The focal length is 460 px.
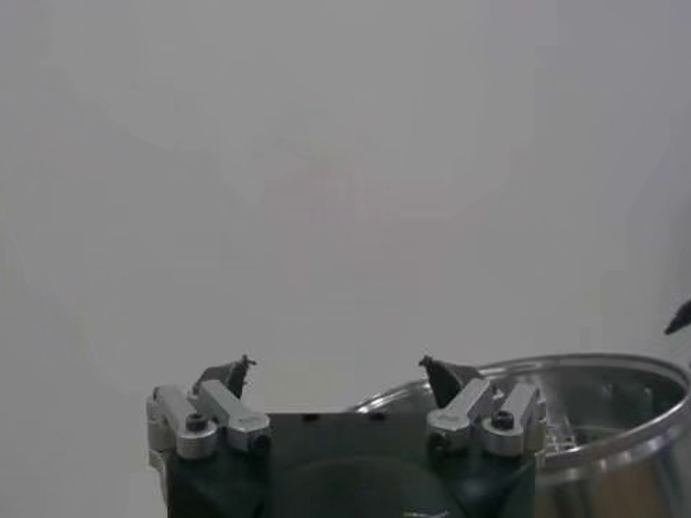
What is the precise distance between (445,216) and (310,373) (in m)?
0.329

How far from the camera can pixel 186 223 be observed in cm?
65.3

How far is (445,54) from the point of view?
2.474 feet

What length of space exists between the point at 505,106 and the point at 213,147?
1.585 feet

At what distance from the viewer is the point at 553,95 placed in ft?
2.667

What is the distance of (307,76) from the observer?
2.284 ft

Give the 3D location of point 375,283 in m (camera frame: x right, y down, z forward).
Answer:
(0.044, 0.038, 0.728)

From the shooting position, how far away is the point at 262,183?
2.236ft

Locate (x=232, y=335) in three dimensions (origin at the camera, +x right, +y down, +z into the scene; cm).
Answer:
(-16.7, 11.3, 67.2)

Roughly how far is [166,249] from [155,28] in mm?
312

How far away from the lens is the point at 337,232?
2.336 feet

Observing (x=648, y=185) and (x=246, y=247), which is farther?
(x=648, y=185)

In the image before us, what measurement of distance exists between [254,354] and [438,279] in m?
0.312

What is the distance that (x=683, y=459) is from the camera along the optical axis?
0.967 ft

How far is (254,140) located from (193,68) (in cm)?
13.1

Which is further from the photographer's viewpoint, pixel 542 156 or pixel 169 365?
pixel 542 156

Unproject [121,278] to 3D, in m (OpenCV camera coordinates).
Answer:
(-0.317, 0.027, 0.632)

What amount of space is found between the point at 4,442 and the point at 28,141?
41.3 centimetres

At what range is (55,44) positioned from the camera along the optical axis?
0.600 metres

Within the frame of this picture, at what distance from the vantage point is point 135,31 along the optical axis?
2.056 feet
